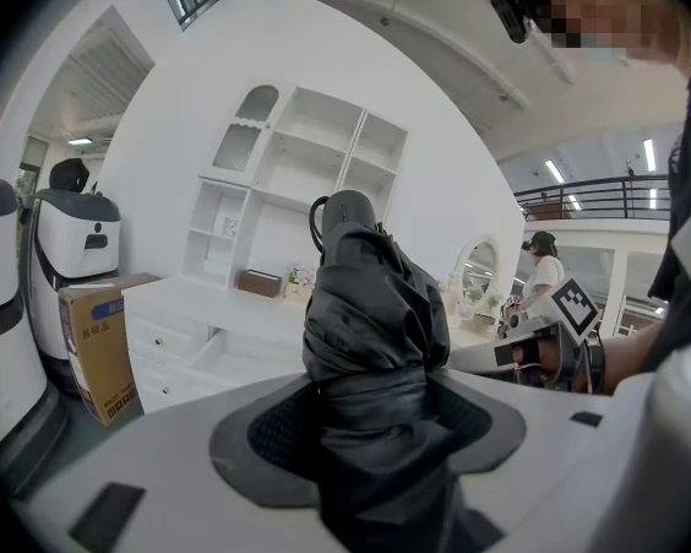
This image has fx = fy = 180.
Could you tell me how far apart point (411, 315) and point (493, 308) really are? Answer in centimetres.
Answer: Roughly 170.4 cm.
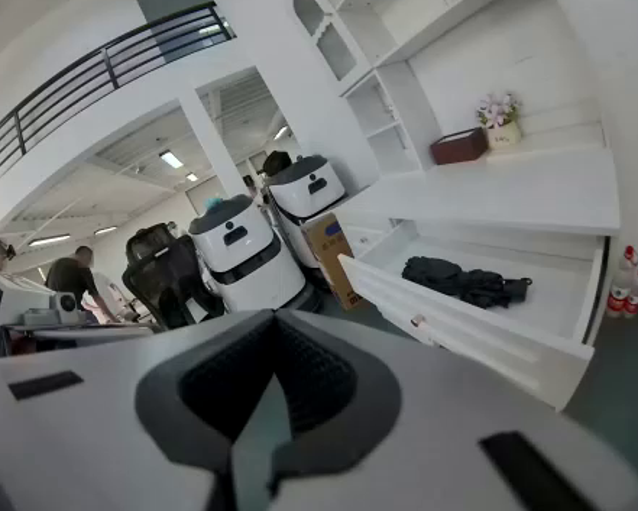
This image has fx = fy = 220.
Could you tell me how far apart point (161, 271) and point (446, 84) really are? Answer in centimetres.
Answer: Roughly 181.1 cm.
